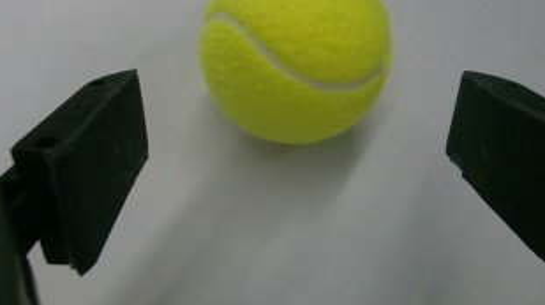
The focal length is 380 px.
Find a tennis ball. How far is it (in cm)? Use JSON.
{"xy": [295, 34], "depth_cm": 10.5}
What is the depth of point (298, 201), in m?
0.14
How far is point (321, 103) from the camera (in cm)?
11.3
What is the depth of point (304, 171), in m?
0.15
